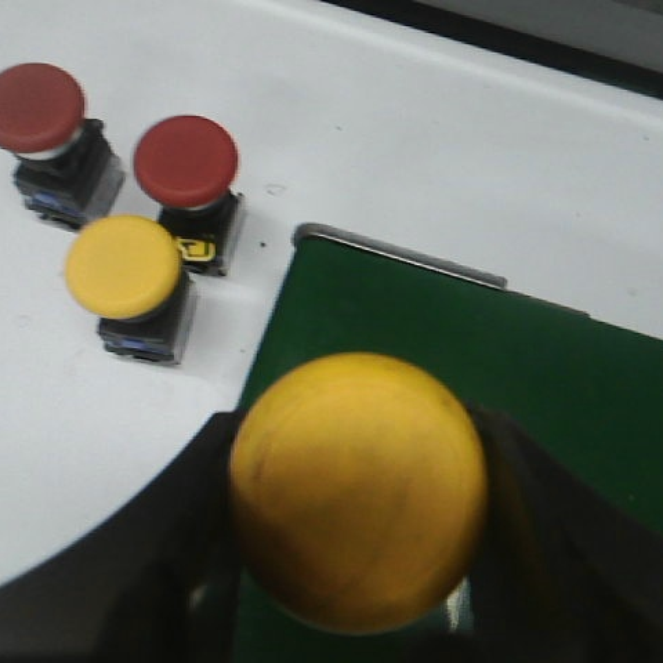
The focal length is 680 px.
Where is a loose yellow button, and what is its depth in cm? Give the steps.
Position in the image: (122, 267)
Edges: (66, 267), (180, 267)
Size in the image = 180 − 66 = 114 px
Real size ≈ 3.7 cm
Depth = focal length × real size / size in the image = 680 × 3.7 / 114 = 22.1 cm
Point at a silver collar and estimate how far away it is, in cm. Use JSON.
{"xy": [75, 138], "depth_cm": 26.2}
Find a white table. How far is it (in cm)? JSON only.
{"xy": [462, 138], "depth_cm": 35.2}
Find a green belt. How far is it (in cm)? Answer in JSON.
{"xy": [601, 401], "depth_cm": 23.9}
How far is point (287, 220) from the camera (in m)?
0.327
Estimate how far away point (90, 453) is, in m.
0.283
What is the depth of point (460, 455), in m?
0.101
